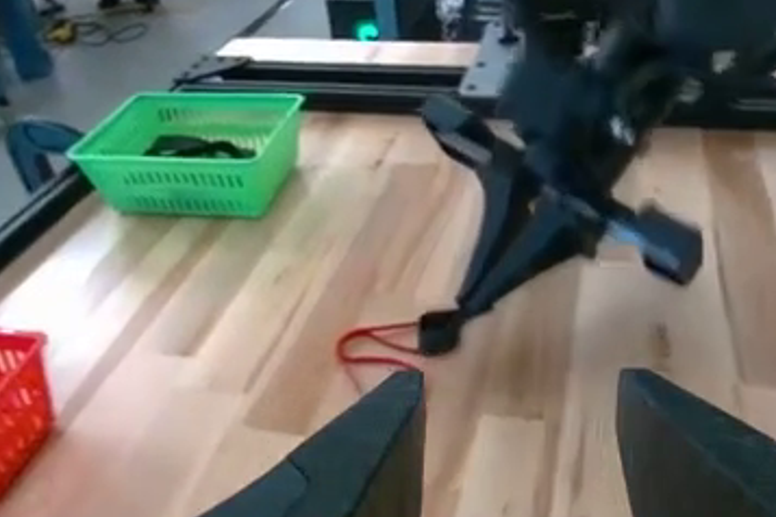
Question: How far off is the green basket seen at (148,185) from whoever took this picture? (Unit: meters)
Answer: 0.526 meters.

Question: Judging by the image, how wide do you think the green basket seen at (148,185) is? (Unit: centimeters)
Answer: 16.4 centimeters.

